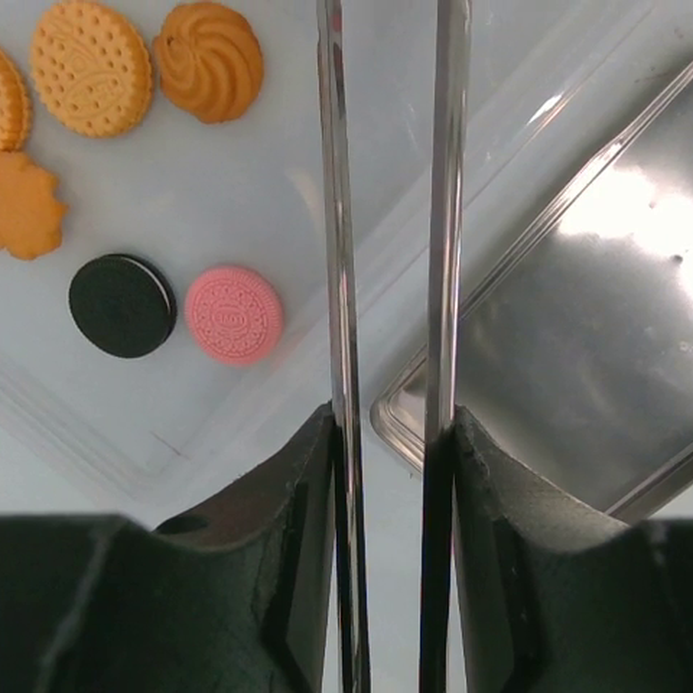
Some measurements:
How wide does the hand have to open to take the round black sandwich cookie at pixel column 123, row 302? Roughly is fine. -> About 2 inches.
What's the z-distance of the round pink embossed cookie at pixel column 234, row 314 from the camera? Roughly is fine. -> About 10 inches.
How far is the tray at pixel column 672, row 309 from me, looking through this camera? Roughly is fine. -> About 8 inches.
How far does the round black sandwich cookie at pixel column 123, row 302 lie from the point of view of this shot? Roughly is fine. -> About 10 inches.
